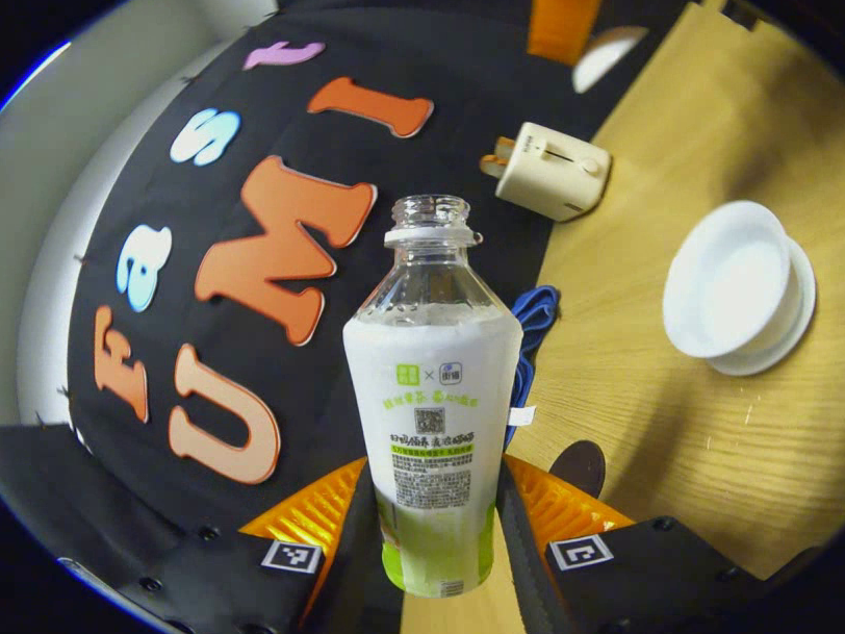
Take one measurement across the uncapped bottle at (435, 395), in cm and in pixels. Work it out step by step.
Physical size: about 4.8 cm
Edges: (359, 410), (513, 381)
Size in the image = sqrt((513 - 359)^2 + (410 - 381)^2) = 157 px
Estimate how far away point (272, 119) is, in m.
0.606
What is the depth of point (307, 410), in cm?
53.5
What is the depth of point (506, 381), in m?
0.098
